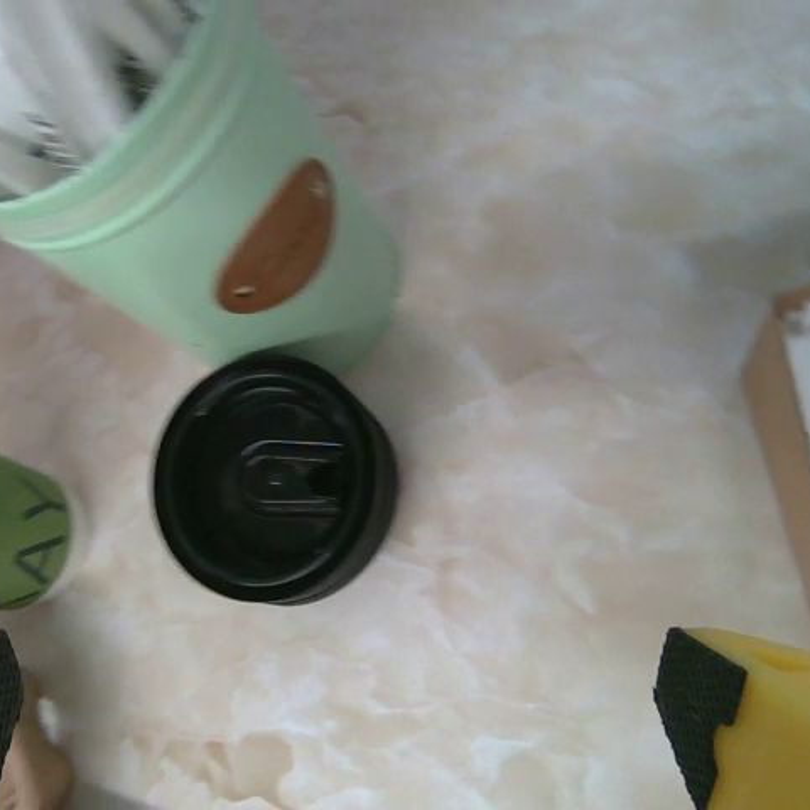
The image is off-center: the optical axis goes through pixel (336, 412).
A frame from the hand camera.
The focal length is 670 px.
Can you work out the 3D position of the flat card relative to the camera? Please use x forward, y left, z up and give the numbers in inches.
(7.0, -5.0, -0.5)
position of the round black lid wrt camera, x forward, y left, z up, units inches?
(10.2, 1.0, -1.0)
